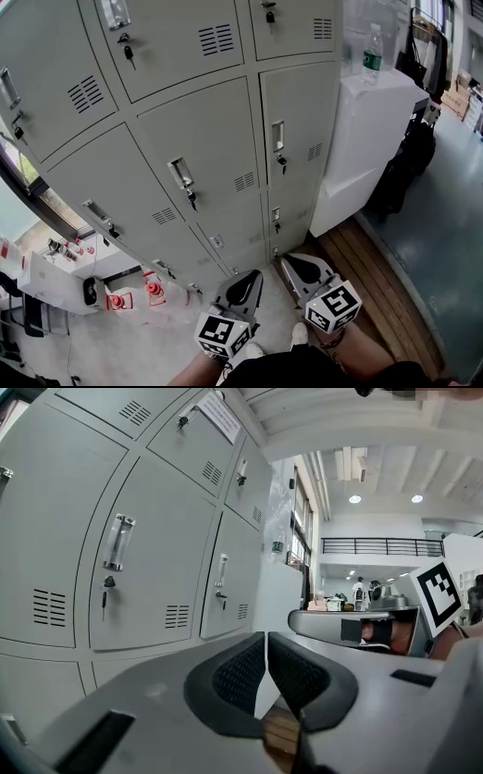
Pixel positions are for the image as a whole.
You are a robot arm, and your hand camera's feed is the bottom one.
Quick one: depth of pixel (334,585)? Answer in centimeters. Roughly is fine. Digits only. 496
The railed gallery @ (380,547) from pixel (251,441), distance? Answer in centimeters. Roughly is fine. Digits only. 671
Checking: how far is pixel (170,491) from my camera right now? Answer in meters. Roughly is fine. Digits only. 0.29
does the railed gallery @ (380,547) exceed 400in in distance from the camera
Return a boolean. false
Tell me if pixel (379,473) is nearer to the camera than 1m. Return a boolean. false
